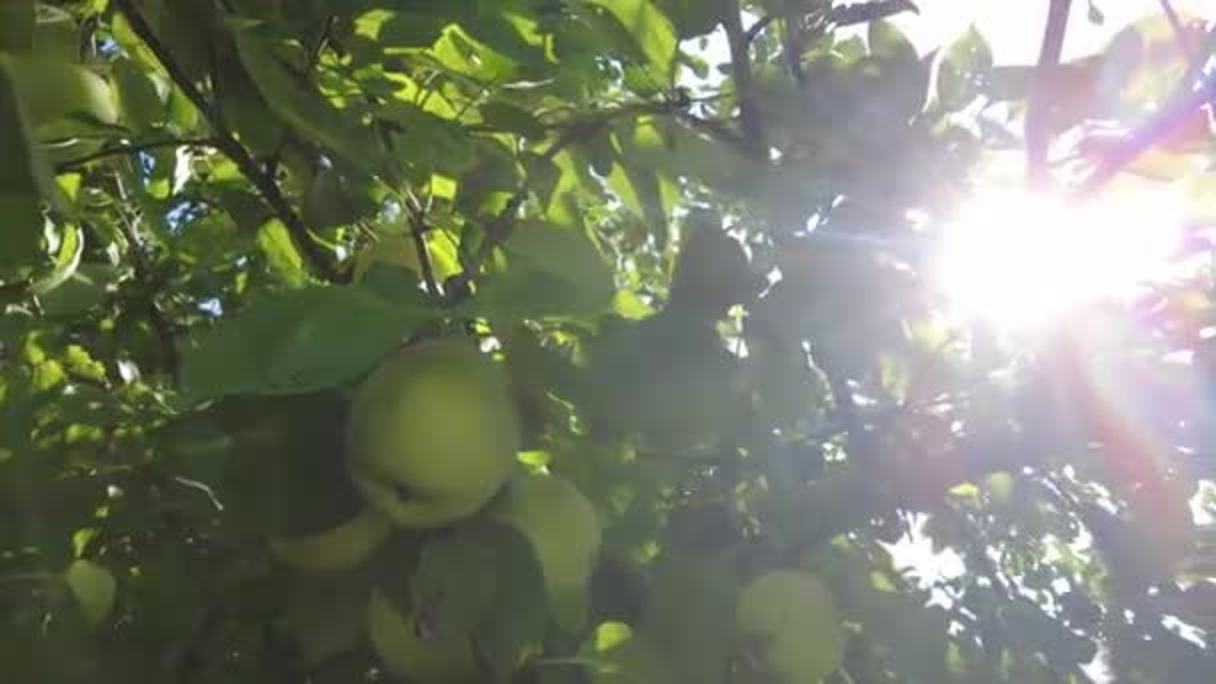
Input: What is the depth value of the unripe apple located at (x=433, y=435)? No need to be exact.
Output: roughly 720 millimetres
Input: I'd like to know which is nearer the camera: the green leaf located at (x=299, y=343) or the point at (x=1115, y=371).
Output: the green leaf located at (x=299, y=343)
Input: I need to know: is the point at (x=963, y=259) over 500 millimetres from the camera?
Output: yes
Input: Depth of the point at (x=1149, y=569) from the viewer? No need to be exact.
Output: roughly 959 millimetres
